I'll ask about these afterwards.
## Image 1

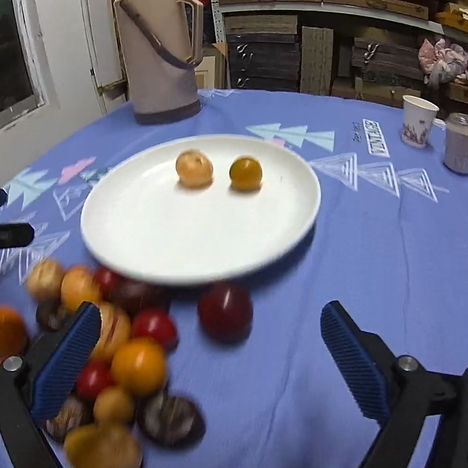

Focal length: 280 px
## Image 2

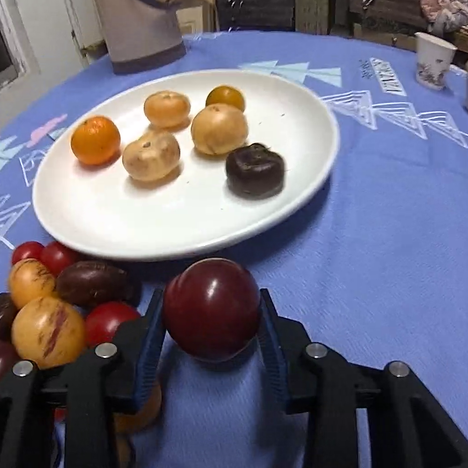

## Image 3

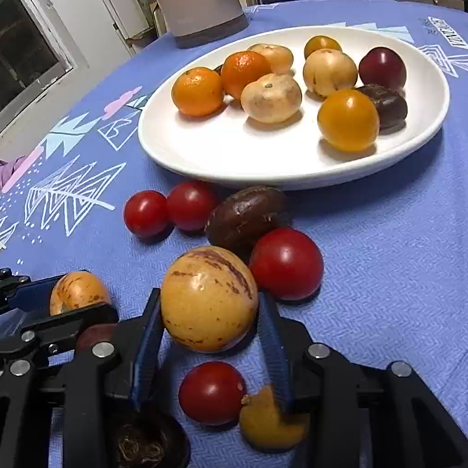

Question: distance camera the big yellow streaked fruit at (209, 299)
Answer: 99 millimetres

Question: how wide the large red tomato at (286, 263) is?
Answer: 34 millimetres

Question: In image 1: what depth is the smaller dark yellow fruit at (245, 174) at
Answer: 307 millimetres

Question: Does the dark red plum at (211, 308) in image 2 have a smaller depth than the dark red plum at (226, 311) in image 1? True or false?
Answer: true

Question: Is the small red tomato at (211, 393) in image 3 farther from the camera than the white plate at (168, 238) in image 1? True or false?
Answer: false

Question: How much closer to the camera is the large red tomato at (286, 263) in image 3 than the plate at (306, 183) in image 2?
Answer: 53 millimetres

